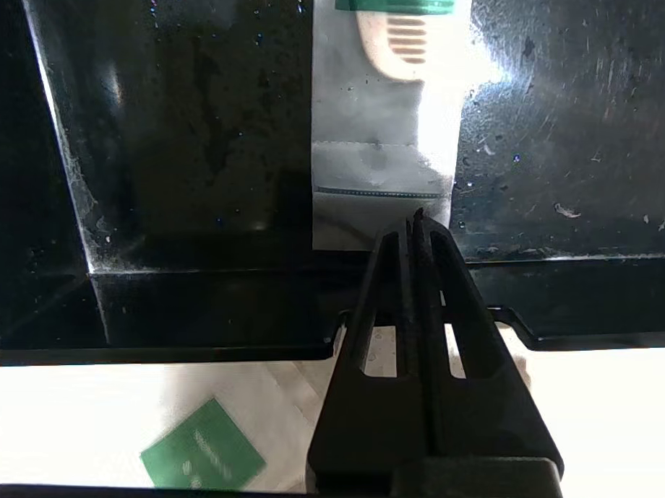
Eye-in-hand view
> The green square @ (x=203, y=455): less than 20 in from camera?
yes
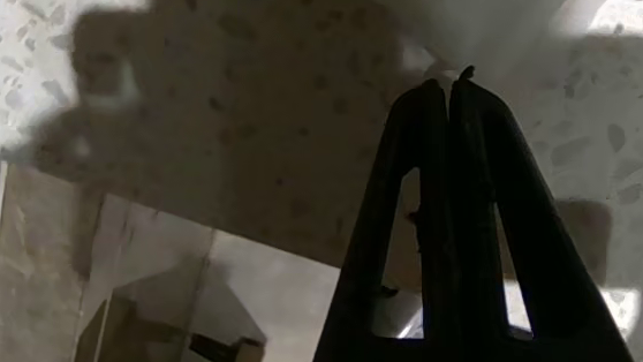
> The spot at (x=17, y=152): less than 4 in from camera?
no
